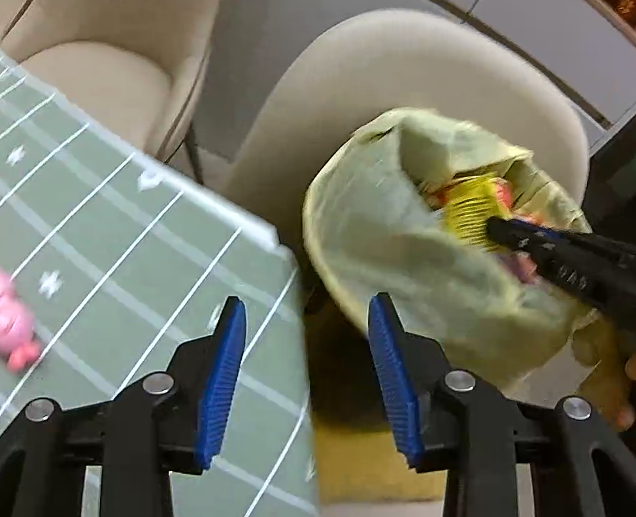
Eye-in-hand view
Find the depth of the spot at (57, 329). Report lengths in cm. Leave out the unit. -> 19.3
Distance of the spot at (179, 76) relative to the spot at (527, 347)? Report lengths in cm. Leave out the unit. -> 71.9
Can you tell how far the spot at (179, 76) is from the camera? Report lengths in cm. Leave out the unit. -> 66.9
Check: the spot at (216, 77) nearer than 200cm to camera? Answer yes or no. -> yes
